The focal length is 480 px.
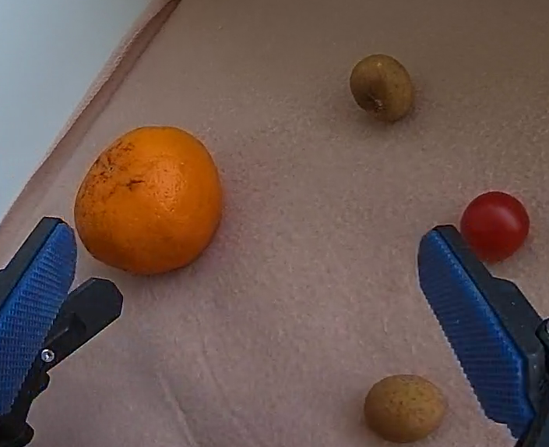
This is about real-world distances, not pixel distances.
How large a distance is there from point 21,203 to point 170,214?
16.9 centimetres

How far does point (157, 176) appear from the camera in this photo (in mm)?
197

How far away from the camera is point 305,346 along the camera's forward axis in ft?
0.62

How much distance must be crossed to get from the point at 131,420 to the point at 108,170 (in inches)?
4.71

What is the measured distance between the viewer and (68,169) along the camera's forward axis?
0.30 meters

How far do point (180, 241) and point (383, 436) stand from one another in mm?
114

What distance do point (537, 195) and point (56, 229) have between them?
0.534 ft

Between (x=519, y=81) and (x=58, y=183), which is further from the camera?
(x=58, y=183)

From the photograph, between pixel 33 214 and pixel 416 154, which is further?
pixel 33 214

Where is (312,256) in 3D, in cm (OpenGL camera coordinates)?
(1.6, -1.4, -20.2)

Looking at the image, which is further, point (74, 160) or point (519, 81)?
point (74, 160)

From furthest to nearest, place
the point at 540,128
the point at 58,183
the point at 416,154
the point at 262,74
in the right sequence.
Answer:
the point at 58,183 → the point at 262,74 → the point at 416,154 → the point at 540,128

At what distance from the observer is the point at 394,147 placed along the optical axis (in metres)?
0.20

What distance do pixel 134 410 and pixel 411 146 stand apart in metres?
0.17

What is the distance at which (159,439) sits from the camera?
0.20 metres

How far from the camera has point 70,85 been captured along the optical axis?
0.29m

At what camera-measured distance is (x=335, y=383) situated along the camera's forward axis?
17.8 centimetres

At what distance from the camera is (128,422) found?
21.0 cm

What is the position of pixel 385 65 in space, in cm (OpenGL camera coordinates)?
(4.7, 6.4, -18.9)

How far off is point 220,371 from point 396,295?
80 millimetres

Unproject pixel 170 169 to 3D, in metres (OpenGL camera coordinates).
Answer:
(-0.044, 0.022, -0.200)

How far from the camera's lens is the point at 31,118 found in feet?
0.93

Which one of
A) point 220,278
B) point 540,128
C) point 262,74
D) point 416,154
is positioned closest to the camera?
point 540,128
